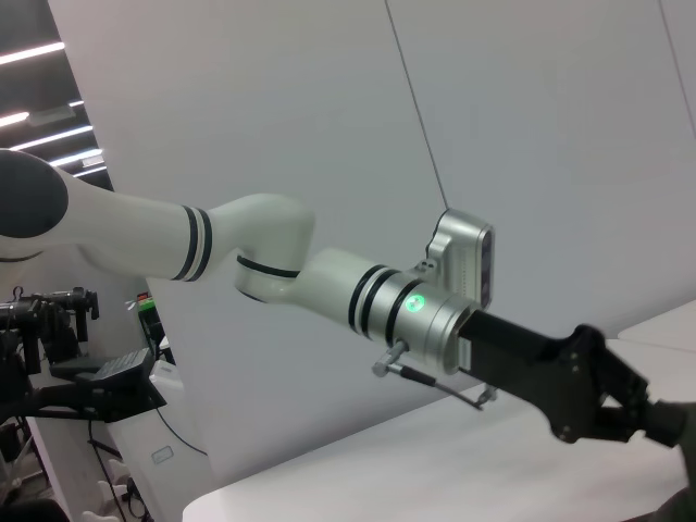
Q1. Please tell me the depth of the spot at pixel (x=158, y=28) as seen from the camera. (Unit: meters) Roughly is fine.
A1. Approximately 0.81 meters

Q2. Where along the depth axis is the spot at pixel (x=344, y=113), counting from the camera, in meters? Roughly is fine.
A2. Approximately 0.86 meters

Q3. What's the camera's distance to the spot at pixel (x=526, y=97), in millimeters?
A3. Approximately 915 millimeters

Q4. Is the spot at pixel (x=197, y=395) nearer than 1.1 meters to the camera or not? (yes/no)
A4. Yes

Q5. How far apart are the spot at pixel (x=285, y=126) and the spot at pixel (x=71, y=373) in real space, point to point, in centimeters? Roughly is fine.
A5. Approximately 127 centimeters

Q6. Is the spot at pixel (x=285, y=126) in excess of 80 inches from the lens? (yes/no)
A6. No

